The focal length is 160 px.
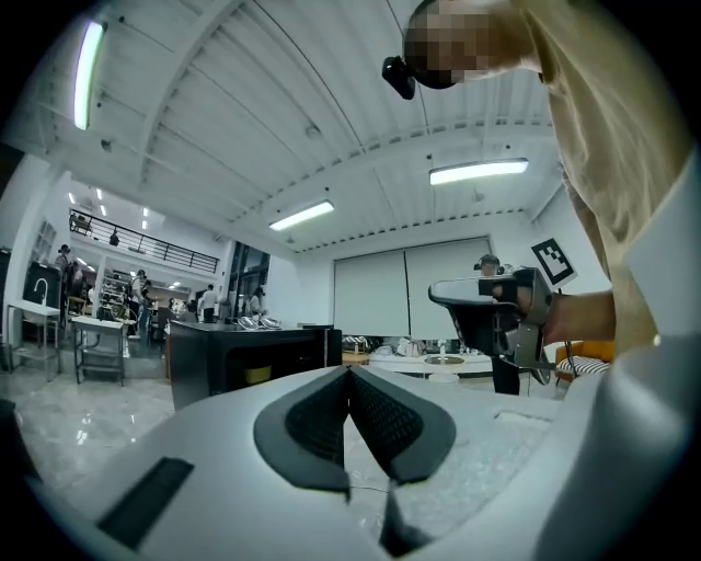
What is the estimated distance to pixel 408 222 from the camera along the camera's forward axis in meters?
3.463

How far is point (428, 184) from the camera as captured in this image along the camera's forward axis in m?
2.315

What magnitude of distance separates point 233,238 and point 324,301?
2.774m

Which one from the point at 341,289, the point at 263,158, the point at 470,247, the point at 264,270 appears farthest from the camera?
the point at 264,270

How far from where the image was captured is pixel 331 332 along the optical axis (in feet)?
2.015

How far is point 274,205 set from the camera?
9.132 ft

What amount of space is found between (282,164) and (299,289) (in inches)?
133.29

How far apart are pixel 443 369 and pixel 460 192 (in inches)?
121.31

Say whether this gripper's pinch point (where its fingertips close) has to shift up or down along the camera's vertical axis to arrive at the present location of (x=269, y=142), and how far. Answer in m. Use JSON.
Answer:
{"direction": "up", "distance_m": 1.795}

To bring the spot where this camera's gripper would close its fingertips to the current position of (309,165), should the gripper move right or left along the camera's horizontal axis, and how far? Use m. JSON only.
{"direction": "left", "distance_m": 0.607}

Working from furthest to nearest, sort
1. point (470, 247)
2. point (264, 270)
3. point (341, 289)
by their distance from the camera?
point (264, 270)
point (341, 289)
point (470, 247)

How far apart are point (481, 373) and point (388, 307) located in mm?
2354

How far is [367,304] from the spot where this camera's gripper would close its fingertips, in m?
3.888

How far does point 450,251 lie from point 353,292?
8.195 ft

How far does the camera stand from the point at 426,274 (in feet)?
11.465

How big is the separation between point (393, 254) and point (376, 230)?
71.7 cm

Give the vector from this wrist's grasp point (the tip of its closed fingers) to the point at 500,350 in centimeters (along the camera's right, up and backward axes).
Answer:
(19.3, -4.1, -5.9)

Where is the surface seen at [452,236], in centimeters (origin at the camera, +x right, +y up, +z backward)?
(219.3, 95.6, -318.8)

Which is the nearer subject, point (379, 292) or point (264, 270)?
point (379, 292)

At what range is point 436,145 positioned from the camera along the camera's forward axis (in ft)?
4.881

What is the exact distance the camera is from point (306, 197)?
2.688 m

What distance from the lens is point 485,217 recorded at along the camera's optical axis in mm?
2871

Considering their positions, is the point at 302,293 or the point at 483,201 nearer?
the point at 483,201

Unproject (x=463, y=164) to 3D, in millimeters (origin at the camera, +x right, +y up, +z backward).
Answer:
(1311, 1349, -1476)

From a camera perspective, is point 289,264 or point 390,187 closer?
point 390,187

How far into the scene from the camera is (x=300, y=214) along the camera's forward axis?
98.58 inches

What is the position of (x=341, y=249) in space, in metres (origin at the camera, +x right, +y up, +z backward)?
(-0.274, 0.826, -4.342)
